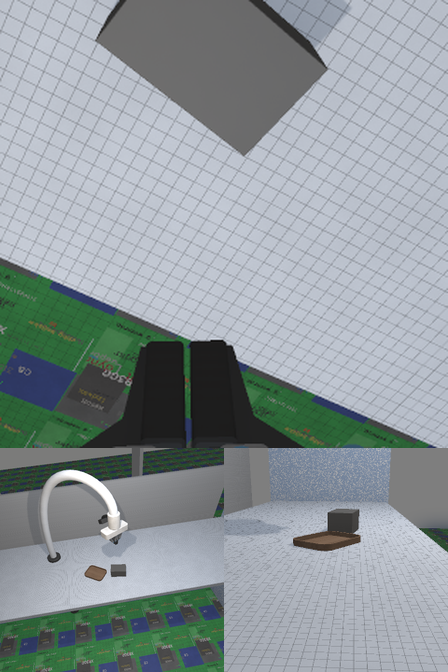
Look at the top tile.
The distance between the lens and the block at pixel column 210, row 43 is 0.287 m.
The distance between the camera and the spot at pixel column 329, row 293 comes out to 0.428 m.
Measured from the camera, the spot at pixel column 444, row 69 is 0.352 m away.
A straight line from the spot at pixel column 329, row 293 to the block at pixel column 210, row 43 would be 0.206 m long.
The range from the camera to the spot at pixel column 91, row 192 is 0.380 m.
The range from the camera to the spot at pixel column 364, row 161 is 0.378 m.
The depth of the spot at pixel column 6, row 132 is 0.357 m.
